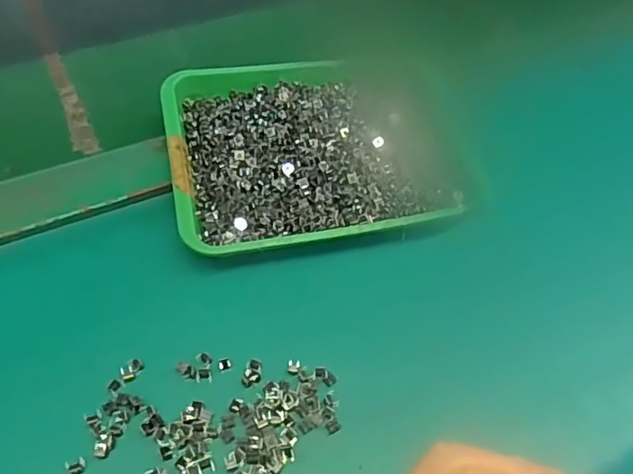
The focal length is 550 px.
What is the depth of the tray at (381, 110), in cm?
41.0
